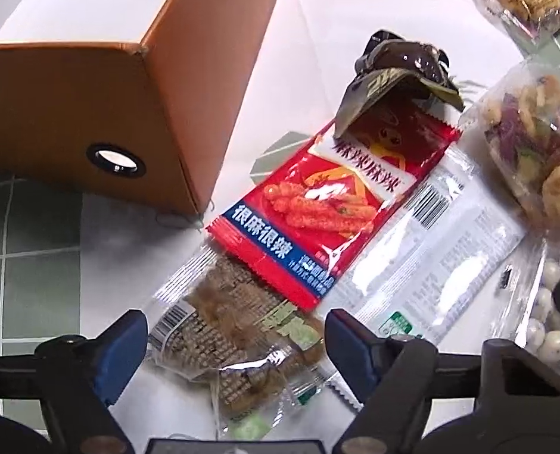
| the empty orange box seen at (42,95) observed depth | 14 centimeters |
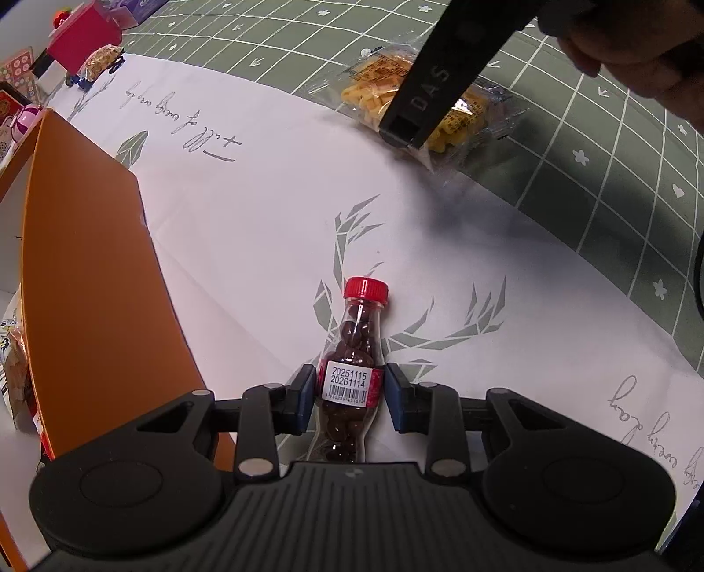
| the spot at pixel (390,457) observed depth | 16 centimeters |
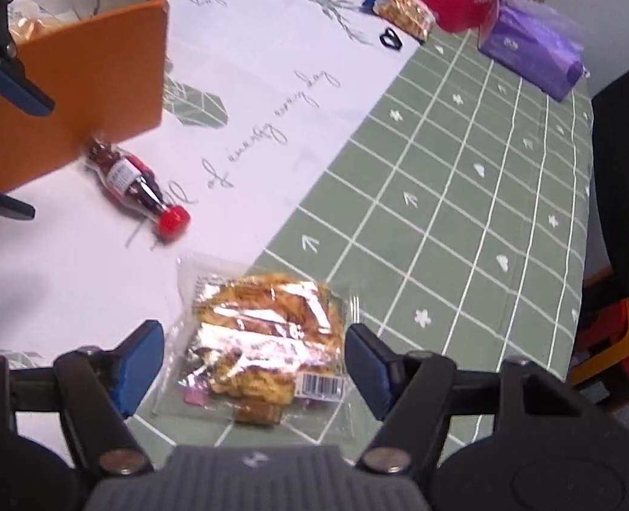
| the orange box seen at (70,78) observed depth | 24 centimeters |
